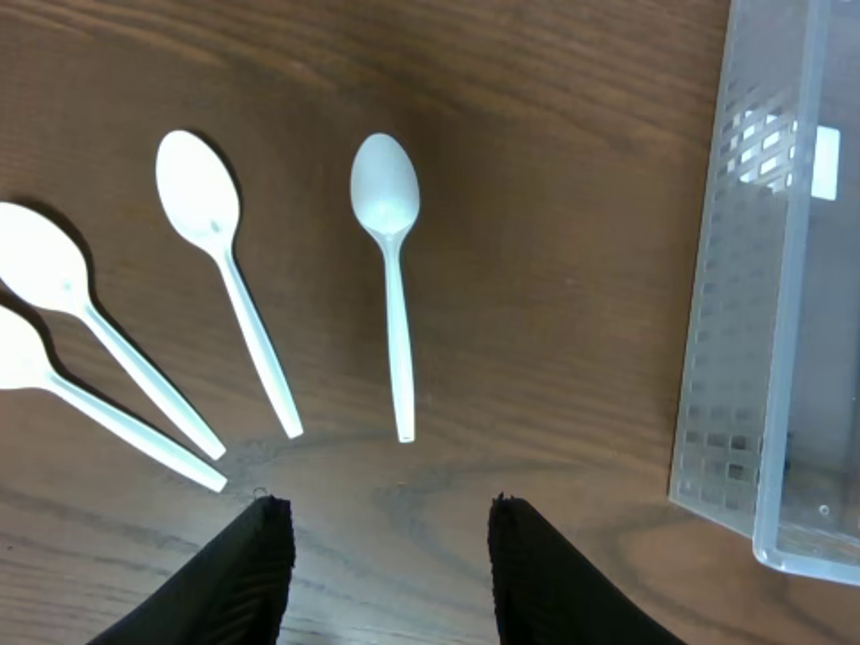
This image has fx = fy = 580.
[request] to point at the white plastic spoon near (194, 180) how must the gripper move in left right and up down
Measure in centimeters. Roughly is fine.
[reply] left by 10, up by 1
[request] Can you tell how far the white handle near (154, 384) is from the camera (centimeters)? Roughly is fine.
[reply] 30
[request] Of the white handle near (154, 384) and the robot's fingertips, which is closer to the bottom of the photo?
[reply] The robot's fingertips.
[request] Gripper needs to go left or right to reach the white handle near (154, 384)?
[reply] left
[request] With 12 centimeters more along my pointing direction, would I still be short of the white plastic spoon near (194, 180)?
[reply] Yes.
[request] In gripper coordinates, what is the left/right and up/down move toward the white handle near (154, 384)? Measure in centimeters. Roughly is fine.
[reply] left by 12, down by 9
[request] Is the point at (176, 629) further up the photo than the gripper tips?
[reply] No.
